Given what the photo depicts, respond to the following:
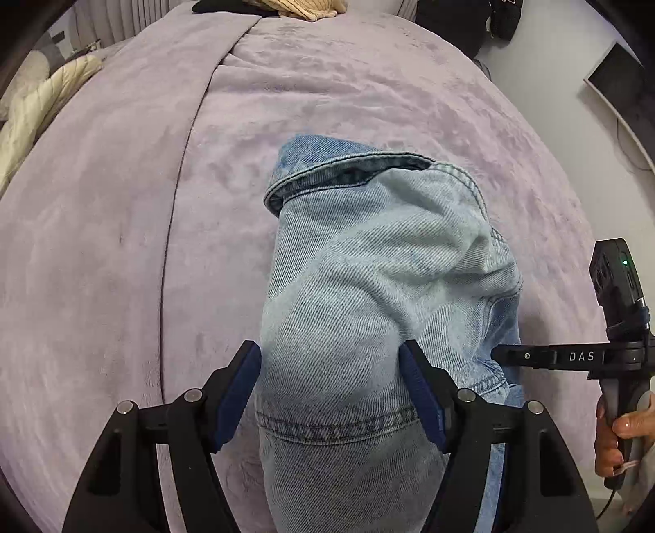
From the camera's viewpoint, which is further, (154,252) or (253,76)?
(253,76)

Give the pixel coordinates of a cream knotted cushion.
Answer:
[37,107]

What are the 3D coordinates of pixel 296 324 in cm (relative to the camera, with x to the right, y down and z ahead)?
(-1.5, 2.0, 11.2)

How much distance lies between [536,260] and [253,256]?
373 mm

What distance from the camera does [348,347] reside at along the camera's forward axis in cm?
10.5

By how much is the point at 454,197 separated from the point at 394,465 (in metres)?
0.149

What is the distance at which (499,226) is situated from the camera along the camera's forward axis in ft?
0.930

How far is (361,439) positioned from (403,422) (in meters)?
0.022

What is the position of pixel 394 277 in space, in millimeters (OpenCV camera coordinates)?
(32, -1, 120)

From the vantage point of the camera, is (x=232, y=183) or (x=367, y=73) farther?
(x=367, y=73)

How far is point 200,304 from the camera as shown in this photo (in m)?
0.184

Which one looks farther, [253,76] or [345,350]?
[253,76]

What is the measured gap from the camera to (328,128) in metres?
0.273

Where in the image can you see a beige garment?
(295, 8)

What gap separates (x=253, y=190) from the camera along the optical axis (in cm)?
22.9

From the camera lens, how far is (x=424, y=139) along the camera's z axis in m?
0.304

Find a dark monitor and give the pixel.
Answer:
(626,85)

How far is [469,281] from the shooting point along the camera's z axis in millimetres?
134

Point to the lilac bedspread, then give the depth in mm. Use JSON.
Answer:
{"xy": [122, 245], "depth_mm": 182}

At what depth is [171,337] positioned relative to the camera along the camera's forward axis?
0.169 m

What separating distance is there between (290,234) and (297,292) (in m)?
0.036
